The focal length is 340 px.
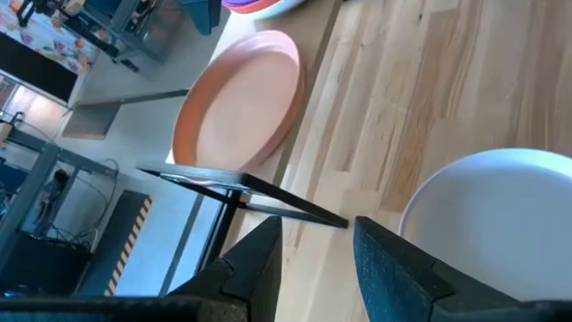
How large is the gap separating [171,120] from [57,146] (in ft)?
3.134

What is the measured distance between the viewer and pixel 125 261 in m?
2.298

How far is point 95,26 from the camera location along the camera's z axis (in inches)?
129.29

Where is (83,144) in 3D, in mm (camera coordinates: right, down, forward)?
(-2290, -185, 3805)

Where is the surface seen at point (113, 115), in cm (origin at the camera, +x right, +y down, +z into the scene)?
(-185.3, -48.7, 362.8)

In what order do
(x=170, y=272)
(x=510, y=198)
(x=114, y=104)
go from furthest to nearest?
1. (x=114, y=104)
2. (x=170, y=272)
3. (x=510, y=198)

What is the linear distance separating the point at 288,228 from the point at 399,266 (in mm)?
396

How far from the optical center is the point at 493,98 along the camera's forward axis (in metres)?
0.363

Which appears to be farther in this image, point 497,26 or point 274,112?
point 497,26

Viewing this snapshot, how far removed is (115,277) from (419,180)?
2.440 metres

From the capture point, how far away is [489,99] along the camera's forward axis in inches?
14.37

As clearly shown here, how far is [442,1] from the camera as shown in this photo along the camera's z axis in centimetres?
46.6

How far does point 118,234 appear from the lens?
2.505 meters

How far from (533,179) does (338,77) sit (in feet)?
1.000

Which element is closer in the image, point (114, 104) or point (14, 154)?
point (14, 154)

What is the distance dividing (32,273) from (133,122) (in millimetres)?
1484

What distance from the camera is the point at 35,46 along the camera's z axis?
4.623m

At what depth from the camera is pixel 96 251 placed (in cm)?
259.5

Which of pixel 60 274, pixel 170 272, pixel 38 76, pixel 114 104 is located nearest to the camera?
pixel 170 272

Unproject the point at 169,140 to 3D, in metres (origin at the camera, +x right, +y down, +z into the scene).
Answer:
(-0.919, -0.161, 2.658)

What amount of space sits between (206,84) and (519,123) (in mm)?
360

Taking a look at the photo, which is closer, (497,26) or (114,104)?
(497,26)

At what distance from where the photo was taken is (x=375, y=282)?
0.083 meters
